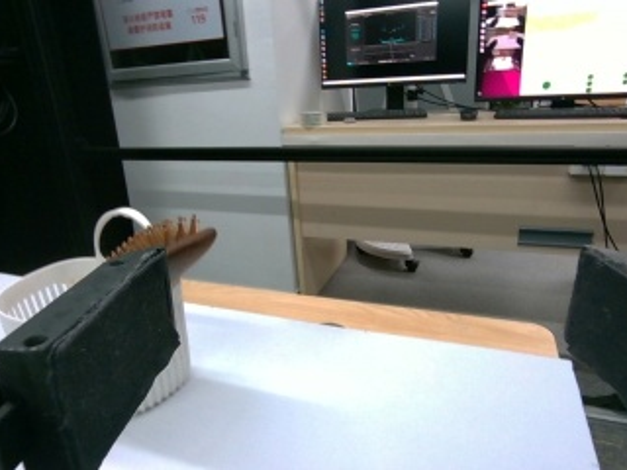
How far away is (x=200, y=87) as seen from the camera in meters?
1.567

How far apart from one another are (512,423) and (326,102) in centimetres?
175.2

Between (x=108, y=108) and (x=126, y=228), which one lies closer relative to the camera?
(x=108, y=108)

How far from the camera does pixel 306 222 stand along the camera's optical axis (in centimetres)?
164.5

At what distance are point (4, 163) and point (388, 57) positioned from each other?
1439 millimetres

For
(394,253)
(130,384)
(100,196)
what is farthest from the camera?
(394,253)

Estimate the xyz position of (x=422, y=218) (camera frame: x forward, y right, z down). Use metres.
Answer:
(1.471, 0.379, -0.058)

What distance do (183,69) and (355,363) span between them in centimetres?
145.0

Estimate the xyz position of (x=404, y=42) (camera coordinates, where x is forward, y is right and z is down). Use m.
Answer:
(1.646, 0.357, -0.755)

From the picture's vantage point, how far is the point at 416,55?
1.646m

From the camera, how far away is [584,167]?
1219mm

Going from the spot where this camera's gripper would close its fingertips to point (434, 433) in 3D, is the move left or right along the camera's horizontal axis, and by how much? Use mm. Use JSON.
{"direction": "right", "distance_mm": 80}

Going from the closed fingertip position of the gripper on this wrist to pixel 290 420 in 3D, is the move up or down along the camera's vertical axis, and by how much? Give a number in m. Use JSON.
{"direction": "down", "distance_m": 0.146}

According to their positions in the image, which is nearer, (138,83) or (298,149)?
(298,149)

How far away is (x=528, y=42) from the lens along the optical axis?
4.724ft

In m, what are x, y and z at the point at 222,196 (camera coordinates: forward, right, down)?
(1.708, -0.360, -0.152)

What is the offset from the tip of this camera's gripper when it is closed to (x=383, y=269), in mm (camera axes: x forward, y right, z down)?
(1952, 326, 161)

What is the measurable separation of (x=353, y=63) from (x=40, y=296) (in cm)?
159.4

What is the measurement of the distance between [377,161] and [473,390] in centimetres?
85.1

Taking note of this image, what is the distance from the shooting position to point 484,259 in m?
2.091

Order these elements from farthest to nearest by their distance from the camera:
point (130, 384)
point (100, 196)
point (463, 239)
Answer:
point (100, 196)
point (463, 239)
point (130, 384)

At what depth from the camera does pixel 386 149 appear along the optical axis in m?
1.123

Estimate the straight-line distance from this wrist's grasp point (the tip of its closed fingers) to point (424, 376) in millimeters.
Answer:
315

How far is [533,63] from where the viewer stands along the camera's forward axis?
1453mm

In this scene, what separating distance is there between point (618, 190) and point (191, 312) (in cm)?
127.4

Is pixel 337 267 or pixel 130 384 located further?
pixel 337 267

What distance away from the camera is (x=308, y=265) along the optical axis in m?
1.761
